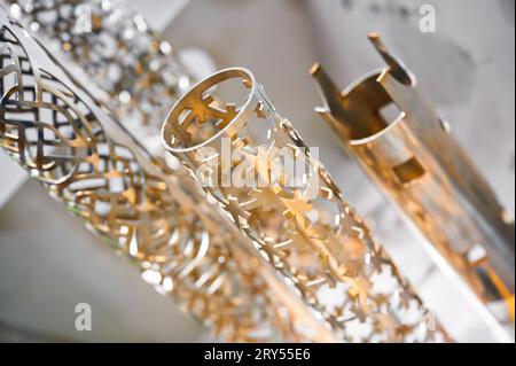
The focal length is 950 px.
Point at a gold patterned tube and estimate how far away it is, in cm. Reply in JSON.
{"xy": [294, 210], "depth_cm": 41.6}
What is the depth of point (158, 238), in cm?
52.6
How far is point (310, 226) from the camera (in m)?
0.43
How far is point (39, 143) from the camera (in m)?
0.45
